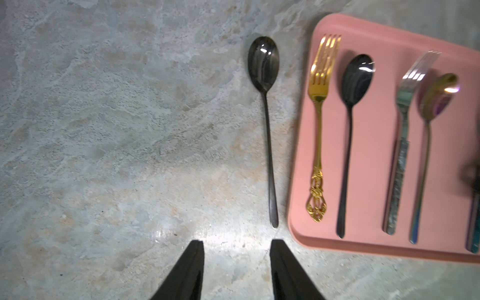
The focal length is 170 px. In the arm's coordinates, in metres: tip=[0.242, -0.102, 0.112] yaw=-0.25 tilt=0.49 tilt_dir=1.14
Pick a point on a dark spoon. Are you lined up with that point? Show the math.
Dark spoon: pixel (264, 58)
Spot straight below the gripper: (228, 196)
Error right in the picture ≈ 0.039 m
Error up in the picture ≈ 0.153 m
Picture right, in the arm's axes = (cos(yaw), sin(yaw)) = (cos(-0.25), sin(-0.25)) = (0.969, -0.247)
Picture up, in the arm's axes = (-sin(yaw), cos(yaw)) = (0.247, 0.969)
Move = error right × picture right + error up × picture up = 0.039 × (0.969, -0.247) + 0.153 × (0.247, 0.969) = (0.076, 0.139) m
New position = tip + move = (0.242, -0.102) + (0.076, 0.139) = (0.318, 0.037) m
Length of the move = √(0.076² + 0.139²) = 0.158 m
Lined up (within 0.02 m)? 0.158 ≥ 0.02, so no
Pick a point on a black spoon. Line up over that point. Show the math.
Black spoon: pixel (360, 68)
Spot straight below the gripper: (228, 196)
Error right in the picture ≈ 0.153 m
Error up in the picture ≈ 0.143 m
Picture right, in the arm's axes = (cos(yaw), sin(yaw)) = (cos(-0.25), sin(-0.25)) = (0.969, -0.247)
Picture up, in the arm's axes = (-sin(yaw), cos(yaw)) = (0.247, 0.969)
Move = error right × picture right + error up × picture up = 0.153 × (0.969, -0.247) + 0.143 × (0.247, 0.969) = (0.184, 0.101) m
New position = tip + move = (0.242, -0.102) + (0.184, 0.101) = (0.426, -0.001) m
Length of the move = √(0.184² + 0.101²) = 0.210 m
Lined up before moving (within 0.02 m)? 0.210 ≥ 0.02, so no
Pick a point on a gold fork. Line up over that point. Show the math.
Gold fork: pixel (322, 67)
Spot straight below the gripper: (228, 196)
Error right in the picture ≈ 0.114 m
Error up in the picture ≈ 0.149 m
Picture right, in the arm's axes = (cos(yaw), sin(yaw)) = (cos(-0.25), sin(-0.25)) = (0.969, -0.247)
Picture up, in the arm's axes = (-sin(yaw), cos(yaw)) = (0.247, 0.969)
Move = error right × picture right + error up × picture up = 0.114 × (0.969, -0.247) + 0.149 × (0.247, 0.969) = (0.147, 0.116) m
New position = tip + move = (0.242, -0.102) + (0.147, 0.116) = (0.389, 0.014) m
Length of the move = √(0.147² + 0.116²) = 0.187 m
Lined up before moving (within 0.02 m)? 0.187 ≥ 0.02, so no
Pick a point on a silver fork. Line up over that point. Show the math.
Silver fork: pixel (415, 74)
Spot straight below the gripper: (228, 196)
Error right in the picture ≈ 0.247 m
Error up in the picture ≈ 0.149 m
Picture right, in the arm's axes = (cos(yaw), sin(yaw)) = (cos(-0.25), sin(-0.25)) = (0.969, -0.247)
Picture up, in the arm's axes = (-sin(yaw), cos(yaw)) = (0.247, 0.969)
Move = error right × picture right + error up × picture up = 0.247 × (0.969, -0.247) + 0.149 × (0.247, 0.969) = (0.276, 0.083) m
New position = tip + move = (0.242, -0.102) + (0.276, 0.083) = (0.518, -0.019) m
Length of the move = √(0.276² + 0.083²) = 0.288 m
Lined up before moving (within 0.02 m)? 0.288 ≥ 0.02, so no
